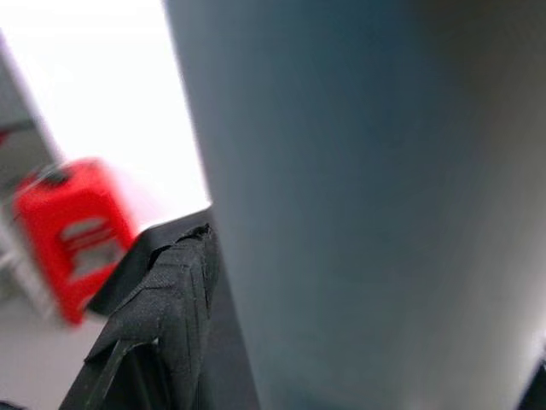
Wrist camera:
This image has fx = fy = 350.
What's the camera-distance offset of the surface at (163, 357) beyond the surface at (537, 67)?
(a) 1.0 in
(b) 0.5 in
(a)
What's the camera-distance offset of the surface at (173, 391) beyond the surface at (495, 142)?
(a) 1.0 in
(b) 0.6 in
(a)
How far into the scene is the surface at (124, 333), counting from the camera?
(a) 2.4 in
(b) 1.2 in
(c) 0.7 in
(a)
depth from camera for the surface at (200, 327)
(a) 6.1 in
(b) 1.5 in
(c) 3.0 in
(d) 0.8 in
(c)
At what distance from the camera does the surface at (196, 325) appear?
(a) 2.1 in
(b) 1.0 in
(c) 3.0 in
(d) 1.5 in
(c)
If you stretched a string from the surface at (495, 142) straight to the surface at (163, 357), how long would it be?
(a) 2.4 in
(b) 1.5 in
(a)
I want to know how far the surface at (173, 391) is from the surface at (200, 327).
0.6 in
